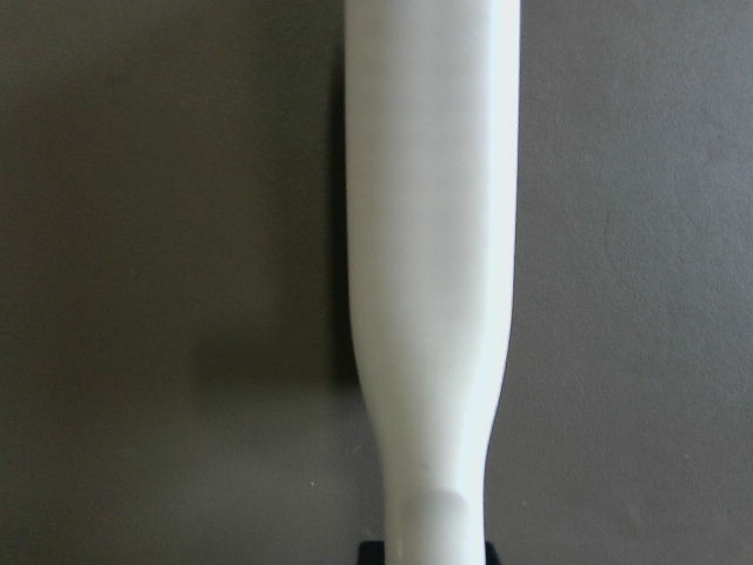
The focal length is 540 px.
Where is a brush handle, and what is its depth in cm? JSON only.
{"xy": [430, 64], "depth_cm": 13.1}
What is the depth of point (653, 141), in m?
0.18
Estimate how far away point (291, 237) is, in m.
0.18
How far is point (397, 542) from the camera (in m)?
0.12
